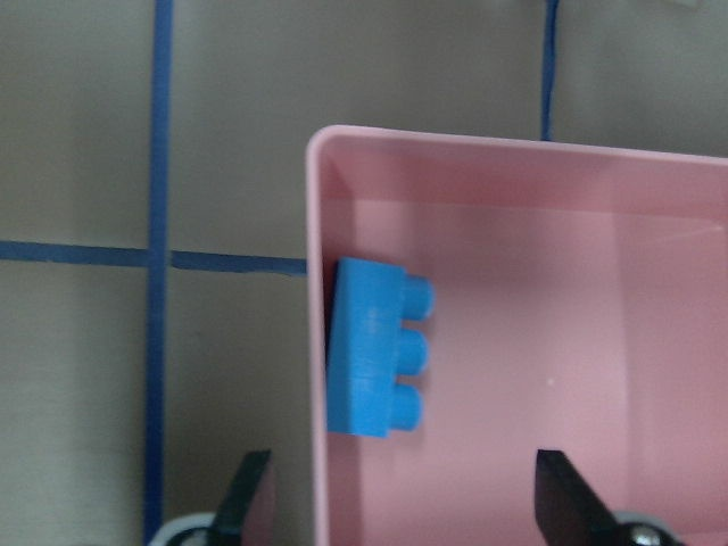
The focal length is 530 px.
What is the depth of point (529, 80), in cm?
35.1
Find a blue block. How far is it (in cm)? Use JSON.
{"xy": [372, 352], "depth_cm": 28.8}
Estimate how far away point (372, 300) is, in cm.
28.9
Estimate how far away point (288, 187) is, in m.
0.32
